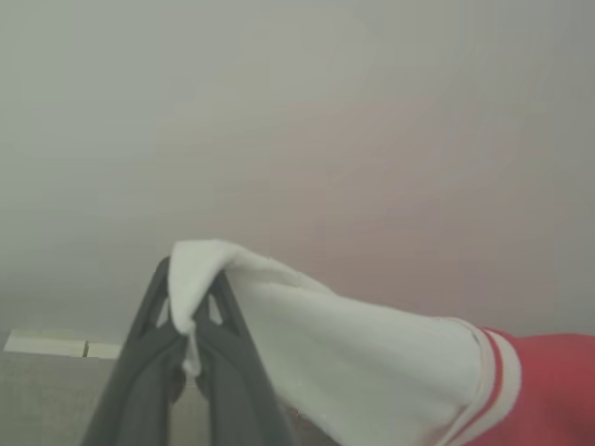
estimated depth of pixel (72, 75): 31.5cm.
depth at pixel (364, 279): 46.2cm.
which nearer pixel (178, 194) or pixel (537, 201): Pixel (178, 194).
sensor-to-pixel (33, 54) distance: 30.2cm.
